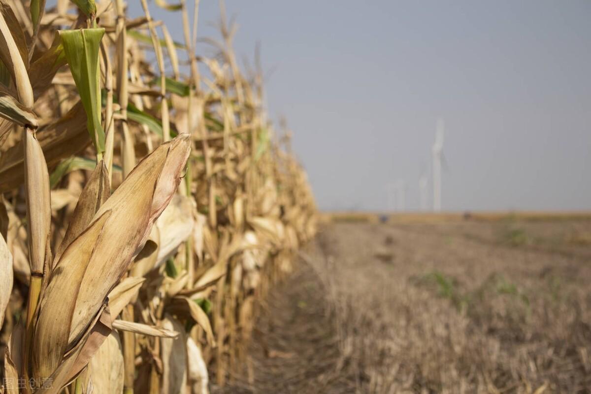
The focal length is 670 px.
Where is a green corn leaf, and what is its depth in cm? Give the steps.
Position in the image: (86, 75)
Edges: (93, 2), (99, 152)
Span in pixels = sqrt((99 - 93)^2 + (152 - 2)^2) = 150 px
Real span: about 15.0 cm
Distance from the camera = focal length * real span / span in pixels = 670 * 15.0 / 150 = 67.0 cm
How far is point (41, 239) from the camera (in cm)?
65.7
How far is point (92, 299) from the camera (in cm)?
64.2
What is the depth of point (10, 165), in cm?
76.9
